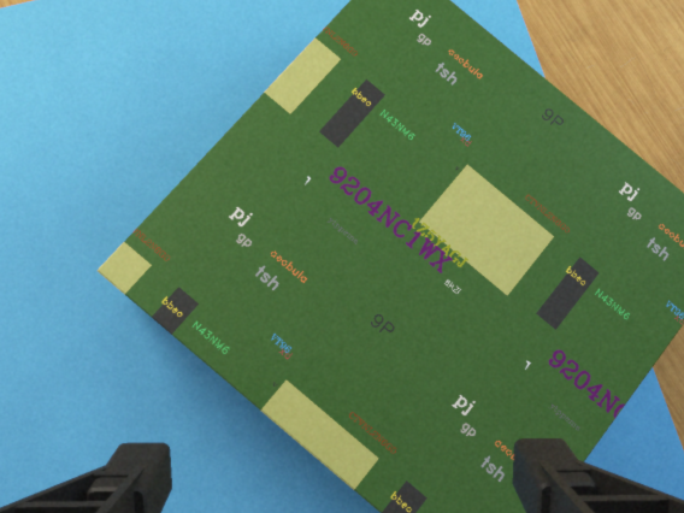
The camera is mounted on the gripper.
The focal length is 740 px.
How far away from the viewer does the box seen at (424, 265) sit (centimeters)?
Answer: 35.2
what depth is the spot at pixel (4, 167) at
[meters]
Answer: 0.415
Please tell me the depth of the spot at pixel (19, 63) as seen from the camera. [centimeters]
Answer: 42.6
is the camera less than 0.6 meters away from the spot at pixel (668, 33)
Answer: Yes
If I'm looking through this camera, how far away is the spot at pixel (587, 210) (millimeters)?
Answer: 365
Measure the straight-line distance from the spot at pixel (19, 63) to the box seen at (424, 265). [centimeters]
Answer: 26.2
